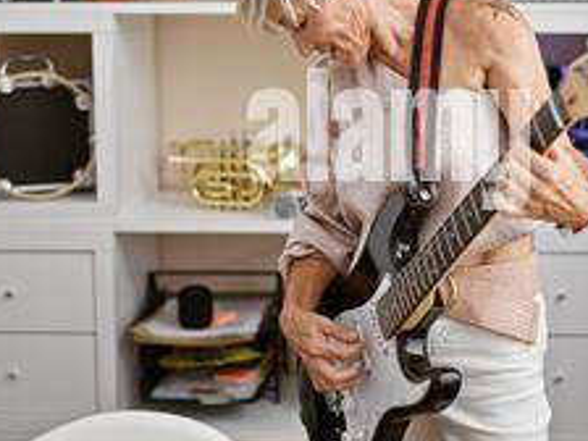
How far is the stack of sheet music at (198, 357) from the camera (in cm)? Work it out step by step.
Edge pixels: (138, 349), (282, 349)
Real size: about 26.2 cm
Apparent size = 282 - 138 = 144 px
Focal length: about 1190 px
Distance from the camera = focal length * real size / apparent size = 1190 * 26.2 / 144 = 216.5 cm
